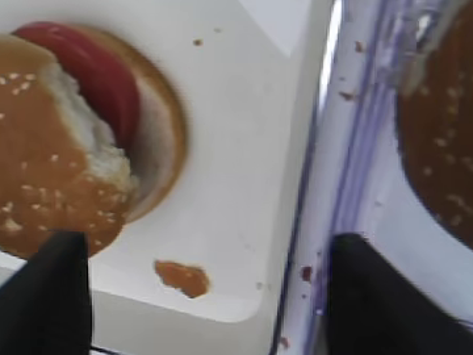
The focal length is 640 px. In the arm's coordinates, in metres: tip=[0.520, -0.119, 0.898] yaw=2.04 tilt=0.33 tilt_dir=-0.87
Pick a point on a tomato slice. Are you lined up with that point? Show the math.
Tomato slice: pixel (82, 67)
Spot straight below the gripper: (317, 55)
Gap right in the image ≈ -0.076 m
Gap up in the image ≈ -0.004 m
Image right, in the arm's axes = (cos(yaw), sin(yaw)) = (cos(2.04), sin(2.04)) = (-0.452, 0.892)
Image up, in the arm's axes = (-sin(yaw), cos(yaw)) = (-0.892, -0.452)
Move = gap right × image right + gap up × image up = -0.076 × (-0.452, 0.892) + (-0.004) × (-0.892, -0.452) = (0.038, -0.066) m
Goal = tip + move = (0.520, -0.119) + (0.038, -0.066) = (0.558, -0.185) m
Length of the move = √(0.038² + (-0.066)²) = 0.076 m
Lined up (within 0.02 m)? 0.076 ≥ 0.02, so no
